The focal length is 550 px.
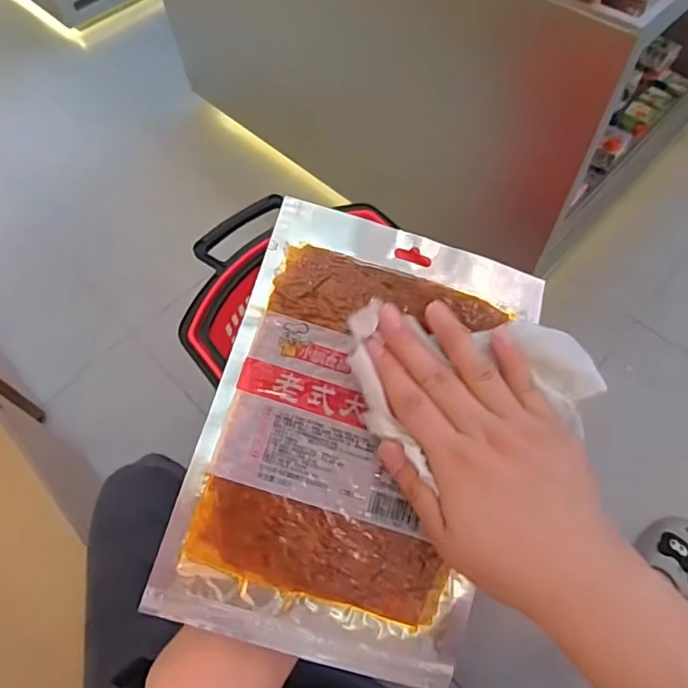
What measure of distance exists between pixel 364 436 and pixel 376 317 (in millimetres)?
72

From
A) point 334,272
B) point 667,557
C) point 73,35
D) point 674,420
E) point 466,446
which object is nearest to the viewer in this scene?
point 466,446

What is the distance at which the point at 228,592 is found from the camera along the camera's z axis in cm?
31.8

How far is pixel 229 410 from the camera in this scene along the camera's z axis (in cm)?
32.9

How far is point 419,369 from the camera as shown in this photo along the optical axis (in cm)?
32.2

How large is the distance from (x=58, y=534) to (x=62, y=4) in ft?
5.282

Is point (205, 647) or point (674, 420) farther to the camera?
point (674, 420)

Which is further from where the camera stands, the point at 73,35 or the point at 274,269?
the point at 73,35

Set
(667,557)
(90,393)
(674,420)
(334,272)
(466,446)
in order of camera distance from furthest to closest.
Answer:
(674,420) → (90,393) → (667,557) → (334,272) → (466,446)

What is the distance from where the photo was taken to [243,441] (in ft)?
1.072

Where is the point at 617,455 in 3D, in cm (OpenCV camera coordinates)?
(68.6, 27.2, 144.1)

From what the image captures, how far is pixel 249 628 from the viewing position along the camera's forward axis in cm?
32.2

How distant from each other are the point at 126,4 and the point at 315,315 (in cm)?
182.4

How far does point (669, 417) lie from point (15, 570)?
4.489 feet

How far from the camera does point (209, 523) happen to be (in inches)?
12.58

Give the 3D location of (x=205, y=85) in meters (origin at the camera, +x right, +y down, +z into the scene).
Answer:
(-0.388, -0.722, 1.459)

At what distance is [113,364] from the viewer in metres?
1.223

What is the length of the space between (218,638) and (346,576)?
7.8 cm

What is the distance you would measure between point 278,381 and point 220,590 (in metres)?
0.117

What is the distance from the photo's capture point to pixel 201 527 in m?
0.319

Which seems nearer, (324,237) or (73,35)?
(324,237)

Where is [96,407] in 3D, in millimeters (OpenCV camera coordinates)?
(-534, 132, 1198)

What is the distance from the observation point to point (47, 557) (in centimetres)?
75.0
